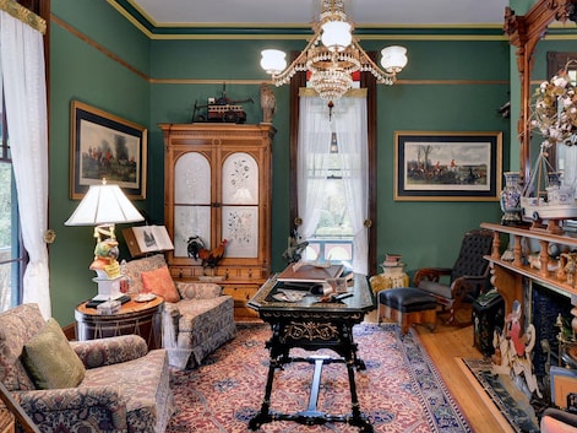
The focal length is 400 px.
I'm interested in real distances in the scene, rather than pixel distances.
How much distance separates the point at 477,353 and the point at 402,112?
3286 millimetres

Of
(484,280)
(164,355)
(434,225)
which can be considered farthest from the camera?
(434,225)

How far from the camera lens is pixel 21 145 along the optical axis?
132 inches

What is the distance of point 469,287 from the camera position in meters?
4.73

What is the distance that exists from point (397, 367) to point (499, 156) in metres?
3.41

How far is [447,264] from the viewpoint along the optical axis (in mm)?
5596

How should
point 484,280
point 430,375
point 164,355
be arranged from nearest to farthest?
point 164,355
point 430,375
point 484,280

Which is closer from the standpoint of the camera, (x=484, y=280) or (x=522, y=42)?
(x=522, y=42)

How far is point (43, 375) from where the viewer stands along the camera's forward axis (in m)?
2.22

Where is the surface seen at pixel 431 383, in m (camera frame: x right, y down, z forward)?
(1.25, 1.44, 3.44)

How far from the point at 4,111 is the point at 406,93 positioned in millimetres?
4583

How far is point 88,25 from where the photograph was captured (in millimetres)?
4361

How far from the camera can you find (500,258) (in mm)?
3461

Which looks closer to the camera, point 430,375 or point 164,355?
point 164,355

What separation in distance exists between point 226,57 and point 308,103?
1.33 metres

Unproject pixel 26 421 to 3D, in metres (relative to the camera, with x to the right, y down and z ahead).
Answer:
(-1.12, 0.88, 1.81)

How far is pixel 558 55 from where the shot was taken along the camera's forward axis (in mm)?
2866

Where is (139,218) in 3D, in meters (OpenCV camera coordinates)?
(-1.24, 0.02, 3.45)

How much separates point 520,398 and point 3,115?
4.66 meters

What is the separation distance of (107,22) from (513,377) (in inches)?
217

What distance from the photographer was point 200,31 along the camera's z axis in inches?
226

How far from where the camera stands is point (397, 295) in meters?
4.69

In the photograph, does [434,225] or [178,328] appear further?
[434,225]
